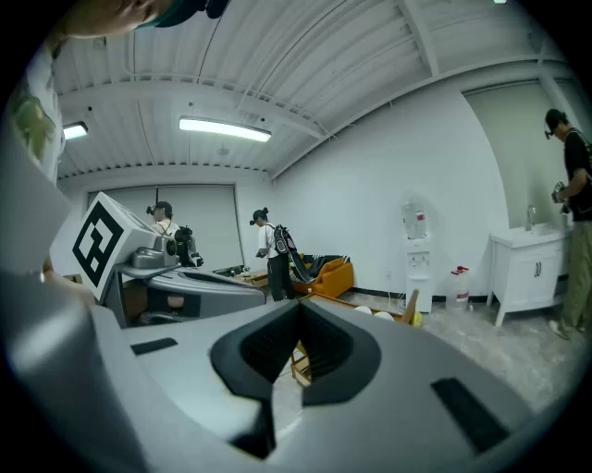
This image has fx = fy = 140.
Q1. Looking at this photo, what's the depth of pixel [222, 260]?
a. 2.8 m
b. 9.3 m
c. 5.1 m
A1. a

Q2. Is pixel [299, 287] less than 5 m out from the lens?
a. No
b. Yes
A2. b

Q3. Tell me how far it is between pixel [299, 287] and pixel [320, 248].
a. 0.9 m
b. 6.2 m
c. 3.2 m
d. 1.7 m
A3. a

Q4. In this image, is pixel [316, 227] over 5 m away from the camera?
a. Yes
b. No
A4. b

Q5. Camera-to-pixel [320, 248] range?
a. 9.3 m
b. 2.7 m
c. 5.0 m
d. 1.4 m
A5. b

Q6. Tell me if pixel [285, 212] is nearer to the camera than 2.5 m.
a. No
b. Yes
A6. a

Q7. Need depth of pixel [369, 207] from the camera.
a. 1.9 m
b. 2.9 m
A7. a

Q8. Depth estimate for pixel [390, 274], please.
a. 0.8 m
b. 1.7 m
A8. b

